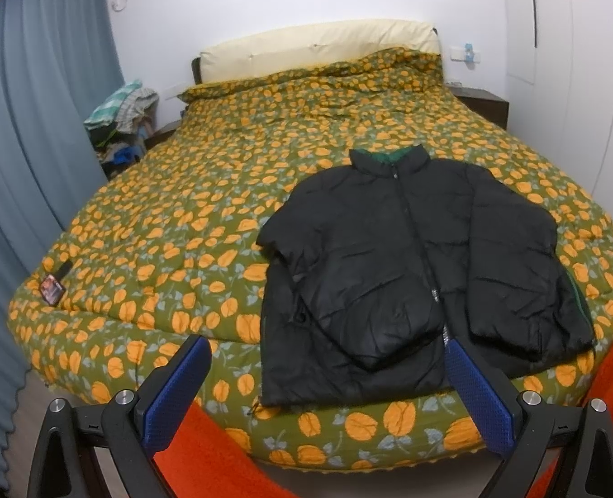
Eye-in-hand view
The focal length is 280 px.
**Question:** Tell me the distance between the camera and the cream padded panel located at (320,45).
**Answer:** 141.4 cm

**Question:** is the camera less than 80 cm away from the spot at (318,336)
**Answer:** Yes

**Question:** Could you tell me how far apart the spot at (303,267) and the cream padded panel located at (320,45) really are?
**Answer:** 164.8 cm

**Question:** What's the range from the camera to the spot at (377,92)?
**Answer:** 135.5 cm

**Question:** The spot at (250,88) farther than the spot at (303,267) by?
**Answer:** 108.0 cm

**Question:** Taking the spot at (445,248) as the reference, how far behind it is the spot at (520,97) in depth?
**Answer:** 94.2 cm

